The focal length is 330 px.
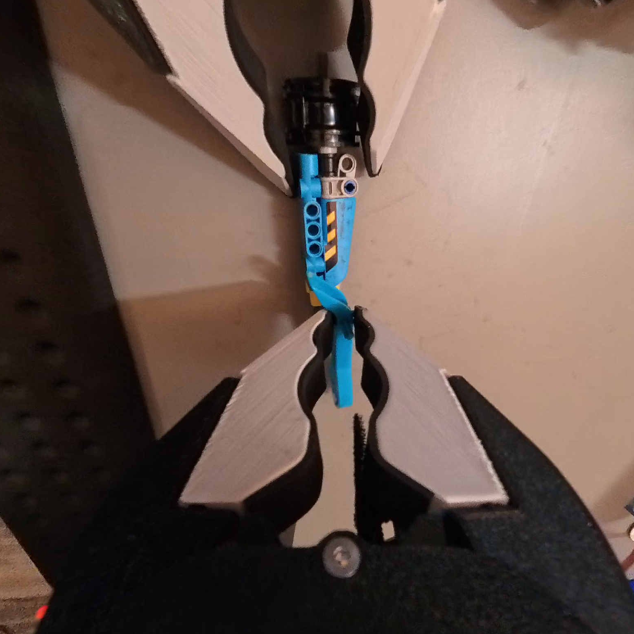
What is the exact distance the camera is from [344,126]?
132mm

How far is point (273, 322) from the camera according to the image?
7.59 inches

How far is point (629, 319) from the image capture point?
0.20 metres

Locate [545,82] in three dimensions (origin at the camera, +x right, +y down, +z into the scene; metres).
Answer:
(0.103, -0.104, 0.149)

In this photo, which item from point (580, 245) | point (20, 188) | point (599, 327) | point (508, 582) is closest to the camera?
point (508, 582)

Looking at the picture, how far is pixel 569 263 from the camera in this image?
18.5 centimetres

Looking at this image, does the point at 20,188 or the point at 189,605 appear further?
the point at 20,188

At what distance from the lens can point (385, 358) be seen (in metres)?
0.10

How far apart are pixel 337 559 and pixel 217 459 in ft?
0.11

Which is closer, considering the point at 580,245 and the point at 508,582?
the point at 508,582

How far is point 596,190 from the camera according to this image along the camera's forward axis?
0.553ft

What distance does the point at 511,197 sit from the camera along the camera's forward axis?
169 millimetres

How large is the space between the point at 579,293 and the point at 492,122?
11.8cm

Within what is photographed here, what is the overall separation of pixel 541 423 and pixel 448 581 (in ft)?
0.84

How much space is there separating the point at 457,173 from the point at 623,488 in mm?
353

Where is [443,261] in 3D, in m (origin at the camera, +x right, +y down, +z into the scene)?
(0.071, -0.030, 0.182)

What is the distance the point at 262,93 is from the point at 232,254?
3.11 inches

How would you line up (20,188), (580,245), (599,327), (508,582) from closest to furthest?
1. (508,582)
2. (20,188)
3. (580,245)
4. (599,327)

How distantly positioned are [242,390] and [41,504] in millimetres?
223

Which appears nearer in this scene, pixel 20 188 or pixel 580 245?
pixel 20 188

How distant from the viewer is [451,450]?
0.07 meters

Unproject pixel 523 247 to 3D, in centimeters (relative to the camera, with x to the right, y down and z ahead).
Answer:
(11.7, -3.8, 18.0)

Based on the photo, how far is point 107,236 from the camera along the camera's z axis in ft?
0.56
